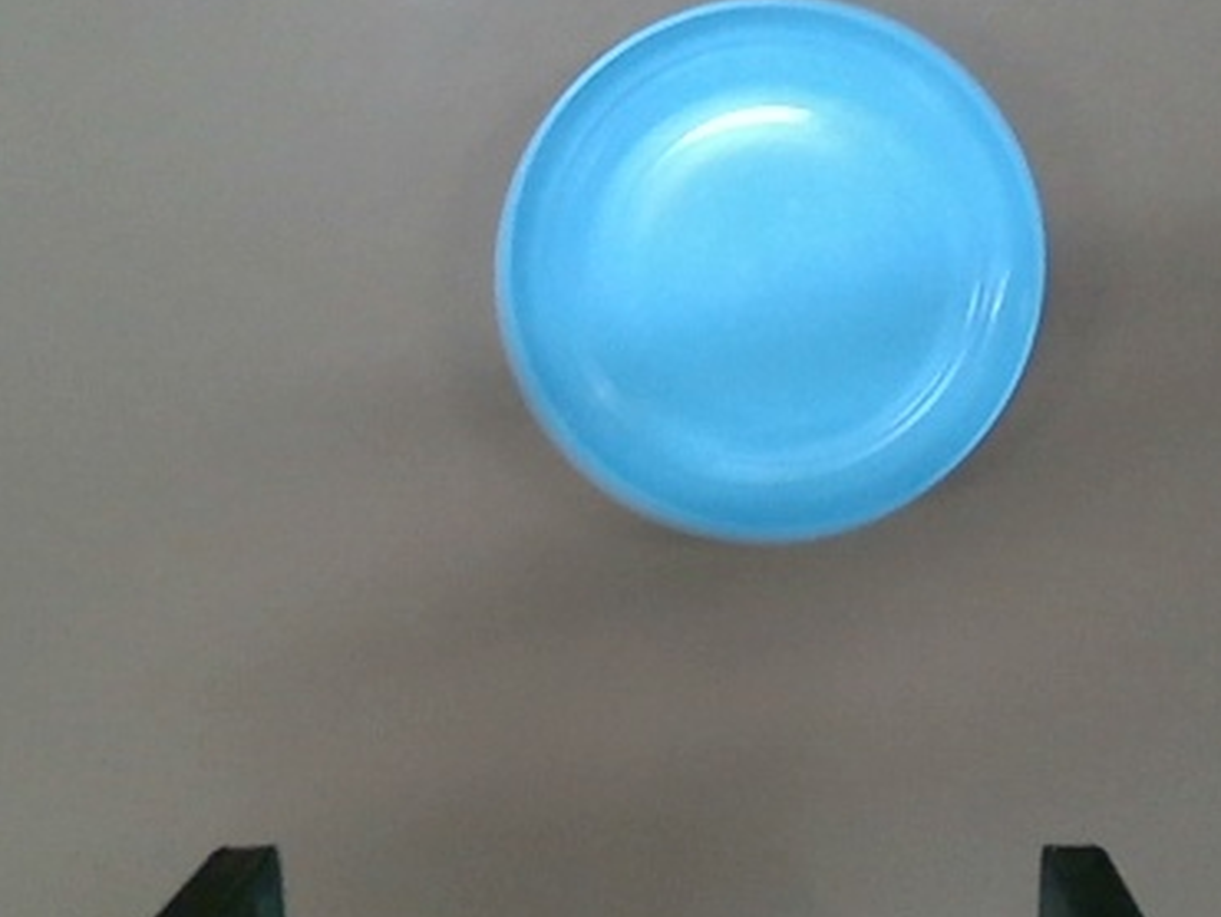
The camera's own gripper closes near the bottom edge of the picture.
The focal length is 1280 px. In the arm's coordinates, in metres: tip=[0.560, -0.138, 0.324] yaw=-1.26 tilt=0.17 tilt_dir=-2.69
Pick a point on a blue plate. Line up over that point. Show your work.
Blue plate: pixel (770, 262)
Where the gripper would land: (696, 335)
Offset right in the picture ≈ 0.028 m
Offset up in the picture ≈ 0.027 m
Picture right, in the arm's axes = (cos(yaw), sin(yaw)) = (cos(-1.26), sin(-1.26)) = (0.306, -0.952)
Picture up, in the arm's axes = (-sin(yaw), cos(yaw)) = (0.952, 0.306)
Move = offset right × picture right + offset up × picture up = 0.028 × (0.306, -0.952) + 0.027 × (0.952, 0.306) = (0.034, -0.018) m
Target = tip + move = (0.560, -0.138) + (0.034, -0.018) = (0.594, -0.156) m
Length of the move = √(0.034² + (-0.018)²) = 0.038 m
Already lined up (within 0.02 m)? 0.038 ≥ 0.02, so no
